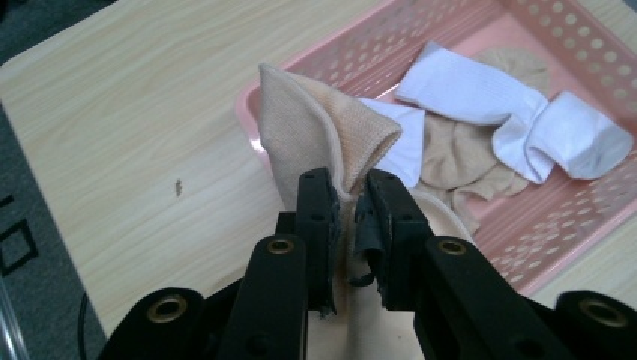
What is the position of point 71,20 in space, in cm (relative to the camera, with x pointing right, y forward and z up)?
(-84.4, 110.4, 54.7)

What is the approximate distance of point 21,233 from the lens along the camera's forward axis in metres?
0.951

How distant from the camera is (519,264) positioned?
0.220 metres

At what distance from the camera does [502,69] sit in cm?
29.9

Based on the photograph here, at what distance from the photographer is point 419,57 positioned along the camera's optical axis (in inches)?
11.98

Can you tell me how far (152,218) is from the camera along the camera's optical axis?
11.56 inches

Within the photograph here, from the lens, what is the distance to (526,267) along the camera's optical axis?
0.208 meters

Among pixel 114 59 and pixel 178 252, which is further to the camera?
pixel 114 59

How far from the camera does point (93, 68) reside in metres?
0.330

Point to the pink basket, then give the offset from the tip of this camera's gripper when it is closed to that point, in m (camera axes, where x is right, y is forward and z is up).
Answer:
(577, 218), offset (0.172, 0.113, -0.019)

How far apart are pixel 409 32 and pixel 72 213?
349mm

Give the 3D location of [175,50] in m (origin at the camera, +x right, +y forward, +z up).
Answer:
(-0.147, 0.331, 0.133)

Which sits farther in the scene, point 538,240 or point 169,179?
point 169,179

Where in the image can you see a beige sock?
(319, 128)

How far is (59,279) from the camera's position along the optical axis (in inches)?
36.07

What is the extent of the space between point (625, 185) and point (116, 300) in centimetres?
40.5

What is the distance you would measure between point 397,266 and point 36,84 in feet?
1.352

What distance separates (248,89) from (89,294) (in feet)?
0.750

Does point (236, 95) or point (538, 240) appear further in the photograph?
point (236, 95)
